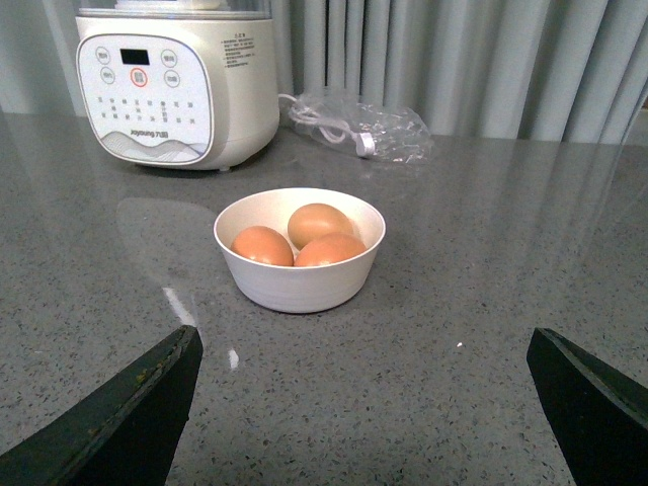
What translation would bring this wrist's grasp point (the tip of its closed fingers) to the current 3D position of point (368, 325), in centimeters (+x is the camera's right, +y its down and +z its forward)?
(2.0, 2.8, 16.4)

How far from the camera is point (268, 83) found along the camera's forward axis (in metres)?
0.508

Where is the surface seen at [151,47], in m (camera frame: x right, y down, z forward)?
(-0.173, -0.200, 0.398)

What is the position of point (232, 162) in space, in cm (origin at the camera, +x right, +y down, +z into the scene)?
(-11.3, -10.4, 49.1)

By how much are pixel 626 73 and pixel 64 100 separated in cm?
96.2

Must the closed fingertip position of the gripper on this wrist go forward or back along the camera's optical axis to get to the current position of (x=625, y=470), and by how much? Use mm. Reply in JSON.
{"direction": "back", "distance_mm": 28}

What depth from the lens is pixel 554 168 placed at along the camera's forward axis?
1.818ft

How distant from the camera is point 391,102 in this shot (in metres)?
0.672

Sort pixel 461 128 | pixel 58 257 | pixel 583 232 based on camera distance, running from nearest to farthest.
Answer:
pixel 58 257
pixel 583 232
pixel 461 128

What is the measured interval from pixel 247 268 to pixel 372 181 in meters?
0.283

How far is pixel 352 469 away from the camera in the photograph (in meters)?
0.180

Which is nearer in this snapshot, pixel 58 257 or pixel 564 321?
pixel 564 321

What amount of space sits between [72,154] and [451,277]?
1.799 ft

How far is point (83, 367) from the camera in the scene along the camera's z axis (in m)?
0.230

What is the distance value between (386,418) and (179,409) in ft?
0.460

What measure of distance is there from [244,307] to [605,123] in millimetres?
681

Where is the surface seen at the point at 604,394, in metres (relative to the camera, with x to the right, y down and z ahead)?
(0.053, 0.028, 0.075)

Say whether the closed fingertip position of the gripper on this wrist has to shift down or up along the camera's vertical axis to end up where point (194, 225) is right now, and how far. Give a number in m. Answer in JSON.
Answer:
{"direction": "up", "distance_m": 0.044}

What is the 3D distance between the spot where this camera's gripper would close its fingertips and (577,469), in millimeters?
54

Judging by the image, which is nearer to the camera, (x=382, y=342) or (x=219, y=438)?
(x=219, y=438)

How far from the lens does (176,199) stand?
1.436ft

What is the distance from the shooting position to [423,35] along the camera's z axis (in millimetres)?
629

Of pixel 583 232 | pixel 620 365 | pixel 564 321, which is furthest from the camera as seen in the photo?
pixel 583 232

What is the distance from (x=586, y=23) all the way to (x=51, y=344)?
73.9 cm

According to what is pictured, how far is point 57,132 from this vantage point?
684 mm

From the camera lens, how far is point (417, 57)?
0.645m

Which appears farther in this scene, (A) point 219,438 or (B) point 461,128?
(B) point 461,128
